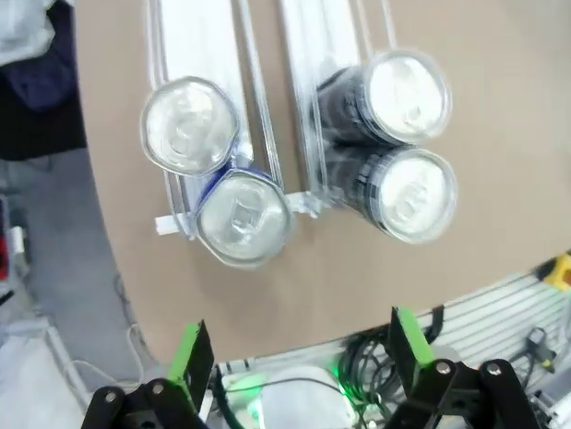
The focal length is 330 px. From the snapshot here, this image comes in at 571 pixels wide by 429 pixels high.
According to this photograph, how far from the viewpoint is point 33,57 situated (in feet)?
1.993

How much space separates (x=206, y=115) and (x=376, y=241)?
0.817 ft

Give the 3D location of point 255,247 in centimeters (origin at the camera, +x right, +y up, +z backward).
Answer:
(-1.6, -1.8, -18.0)

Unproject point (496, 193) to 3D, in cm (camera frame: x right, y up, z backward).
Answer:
(26.6, 2.7, -36.4)

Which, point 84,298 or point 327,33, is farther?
point 84,298

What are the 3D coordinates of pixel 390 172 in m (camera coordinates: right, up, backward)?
(0.058, 0.023, -0.179)

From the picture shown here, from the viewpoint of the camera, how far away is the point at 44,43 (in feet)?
1.953

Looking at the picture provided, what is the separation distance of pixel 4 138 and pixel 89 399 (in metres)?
1.279

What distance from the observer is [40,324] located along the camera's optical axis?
116.7 cm

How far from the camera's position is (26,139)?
2.250 ft

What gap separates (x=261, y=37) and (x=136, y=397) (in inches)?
11.73

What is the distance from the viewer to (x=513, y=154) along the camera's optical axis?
0.357 m

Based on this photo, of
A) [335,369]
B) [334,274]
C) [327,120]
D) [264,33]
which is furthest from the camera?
[335,369]

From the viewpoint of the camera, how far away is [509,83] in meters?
0.336

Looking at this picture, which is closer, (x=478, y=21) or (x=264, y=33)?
(x=264, y=33)

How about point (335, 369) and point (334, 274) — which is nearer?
point (334, 274)

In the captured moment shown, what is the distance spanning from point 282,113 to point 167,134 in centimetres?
16.4

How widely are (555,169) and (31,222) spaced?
1.616 m

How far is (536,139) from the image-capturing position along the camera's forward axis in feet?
1.178

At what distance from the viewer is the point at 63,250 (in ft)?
3.757

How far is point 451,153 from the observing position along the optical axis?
343 mm

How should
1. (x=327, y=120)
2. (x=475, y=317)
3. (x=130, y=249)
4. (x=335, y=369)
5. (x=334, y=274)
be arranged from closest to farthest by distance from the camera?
(x=327, y=120)
(x=130, y=249)
(x=334, y=274)
(x=335, y=369)
(x=475, y=317)

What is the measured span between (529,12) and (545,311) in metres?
0.665
